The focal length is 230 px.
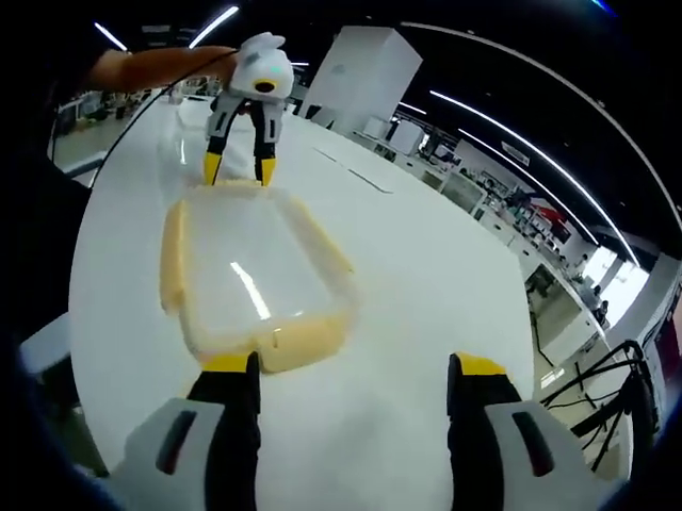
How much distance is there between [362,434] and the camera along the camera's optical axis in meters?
0.10

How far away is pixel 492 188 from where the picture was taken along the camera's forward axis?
4.67 metres

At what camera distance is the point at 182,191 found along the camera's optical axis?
20.2 cm

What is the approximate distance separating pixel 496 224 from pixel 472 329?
2221 mm

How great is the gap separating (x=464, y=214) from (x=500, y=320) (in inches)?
28.20

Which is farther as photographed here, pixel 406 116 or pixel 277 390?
pixel 406 116

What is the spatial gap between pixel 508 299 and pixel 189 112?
3.922ft

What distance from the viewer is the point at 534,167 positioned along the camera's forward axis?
3805 millimetres

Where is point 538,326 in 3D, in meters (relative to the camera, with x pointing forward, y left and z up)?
(2.042, -2.363, -0.836)

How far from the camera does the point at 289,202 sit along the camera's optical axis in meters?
0.28

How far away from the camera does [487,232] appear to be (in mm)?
840

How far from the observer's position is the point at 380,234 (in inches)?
12.71

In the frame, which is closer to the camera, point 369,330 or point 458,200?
point 369,330

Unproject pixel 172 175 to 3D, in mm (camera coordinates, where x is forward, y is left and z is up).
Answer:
(215, 245, 116)

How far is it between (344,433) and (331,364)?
0.05 meters

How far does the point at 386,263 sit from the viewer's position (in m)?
0.27

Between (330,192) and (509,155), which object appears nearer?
(330,192)
